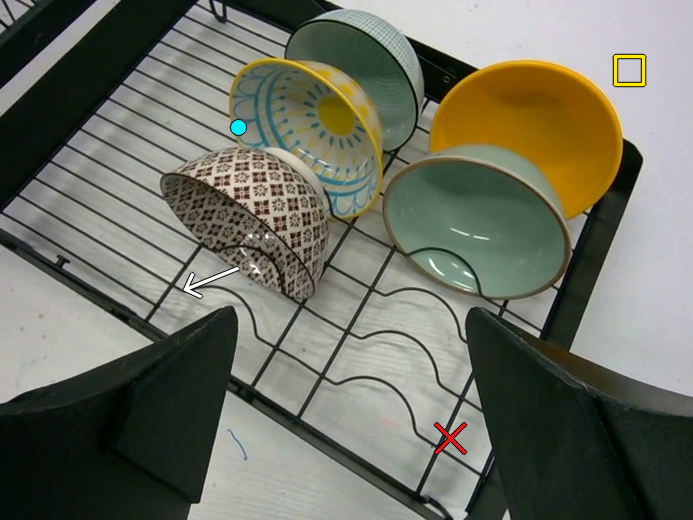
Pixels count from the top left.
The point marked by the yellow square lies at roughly 40.6 cm from the camera.
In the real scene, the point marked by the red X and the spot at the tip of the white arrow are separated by 22.5 cm, point to point.
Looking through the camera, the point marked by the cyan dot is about 31.0 cm away.
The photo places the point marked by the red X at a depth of 29.8 cm.
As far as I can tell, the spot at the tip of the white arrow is 32.8 cm from the camera.
